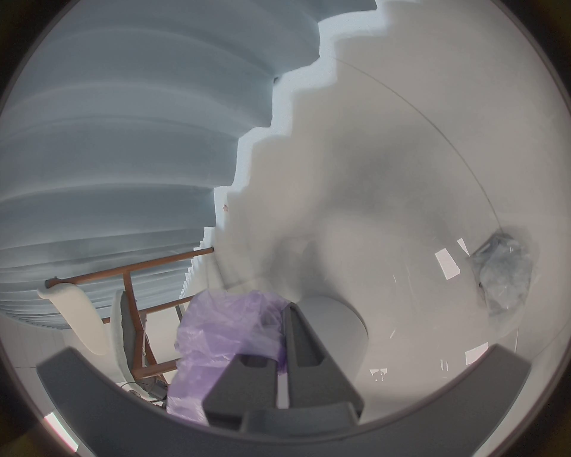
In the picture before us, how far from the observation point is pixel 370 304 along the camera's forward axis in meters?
0.23

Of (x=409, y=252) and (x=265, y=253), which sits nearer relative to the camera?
(x=409, y=252)

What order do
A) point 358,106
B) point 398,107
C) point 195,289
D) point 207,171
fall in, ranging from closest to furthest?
point 398,107, point 358,106, point 207,171, point 195,289

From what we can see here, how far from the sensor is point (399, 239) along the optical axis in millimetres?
187

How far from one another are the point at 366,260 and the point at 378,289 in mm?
54

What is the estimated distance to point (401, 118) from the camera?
0.15 m

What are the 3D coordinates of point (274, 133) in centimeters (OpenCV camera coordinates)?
(-2.3, -21.3, 31.1)

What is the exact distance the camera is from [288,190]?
0.31 metres

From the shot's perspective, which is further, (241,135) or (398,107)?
(241,135)

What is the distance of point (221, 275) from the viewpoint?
0.60 metres

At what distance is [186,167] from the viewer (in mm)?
326

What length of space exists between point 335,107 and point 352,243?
8.99 inches

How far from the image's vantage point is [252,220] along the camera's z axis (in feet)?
1.33

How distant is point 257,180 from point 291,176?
0.364ft

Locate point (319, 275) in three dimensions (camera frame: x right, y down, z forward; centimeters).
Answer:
(6.7, 9.1, 29.0)

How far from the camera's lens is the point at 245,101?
249 mm

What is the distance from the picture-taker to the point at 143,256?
50.5cm

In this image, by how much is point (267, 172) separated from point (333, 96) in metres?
0.21

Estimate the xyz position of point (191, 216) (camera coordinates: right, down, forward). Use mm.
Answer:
(-315, -43, 473)

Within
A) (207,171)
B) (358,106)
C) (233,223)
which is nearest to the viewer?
(358,106)

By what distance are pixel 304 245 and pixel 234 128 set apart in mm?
350

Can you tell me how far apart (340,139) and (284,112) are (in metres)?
0.15

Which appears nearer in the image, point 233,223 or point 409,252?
point 409,252
